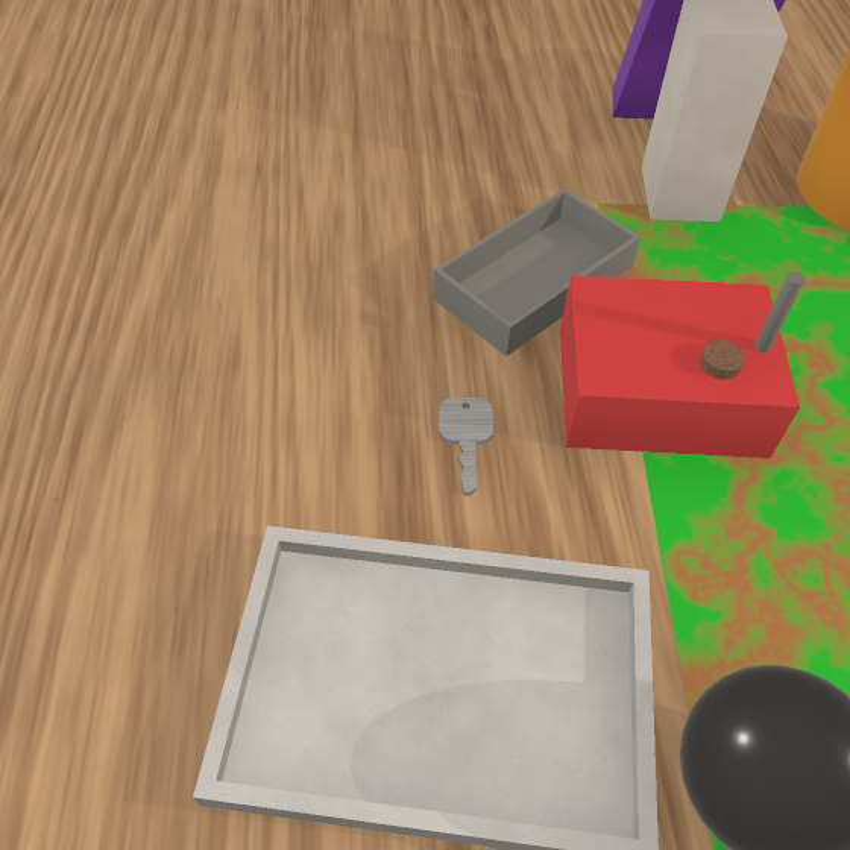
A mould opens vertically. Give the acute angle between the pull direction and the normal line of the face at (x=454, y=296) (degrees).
89
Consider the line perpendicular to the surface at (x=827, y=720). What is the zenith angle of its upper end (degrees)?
12
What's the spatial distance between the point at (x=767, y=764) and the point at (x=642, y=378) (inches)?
7.0
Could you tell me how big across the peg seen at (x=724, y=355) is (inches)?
0.7
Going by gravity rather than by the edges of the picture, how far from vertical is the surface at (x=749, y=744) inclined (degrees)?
54
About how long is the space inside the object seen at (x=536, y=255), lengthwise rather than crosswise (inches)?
3.9
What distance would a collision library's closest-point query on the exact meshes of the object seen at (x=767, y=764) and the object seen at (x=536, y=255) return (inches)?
7.8
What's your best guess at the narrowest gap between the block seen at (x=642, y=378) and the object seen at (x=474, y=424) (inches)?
1.4
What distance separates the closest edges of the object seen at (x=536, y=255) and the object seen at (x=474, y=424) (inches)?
1.4
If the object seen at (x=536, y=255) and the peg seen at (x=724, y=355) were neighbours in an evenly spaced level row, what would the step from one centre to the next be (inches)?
4.8
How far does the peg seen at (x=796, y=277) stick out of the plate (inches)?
1.7
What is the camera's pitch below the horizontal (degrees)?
53
